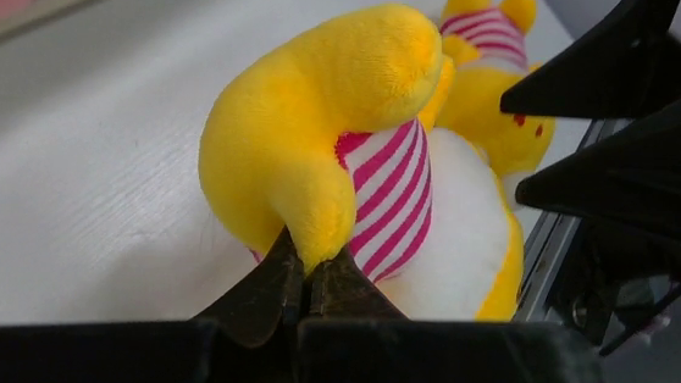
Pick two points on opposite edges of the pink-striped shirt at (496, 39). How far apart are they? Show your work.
Physical size ≈ 7.1 cm
Edges: (460, 14), (526, 59)
Size in pixels = √((526 - 460)² + (59 - 14)²) = 80 px
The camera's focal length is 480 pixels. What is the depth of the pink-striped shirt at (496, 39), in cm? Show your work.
Depth = focal length · physical size / size in pixels = 480 · 7.1 / 80 = 42.6 cm
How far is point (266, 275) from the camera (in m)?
0.100
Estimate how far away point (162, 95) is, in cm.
31.0
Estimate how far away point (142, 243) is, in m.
0.275
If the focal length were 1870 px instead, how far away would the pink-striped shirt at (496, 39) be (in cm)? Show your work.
Depth = focal length · physical size / size in pixels = 1870 · 7.1 / 80 = 166.0 cm
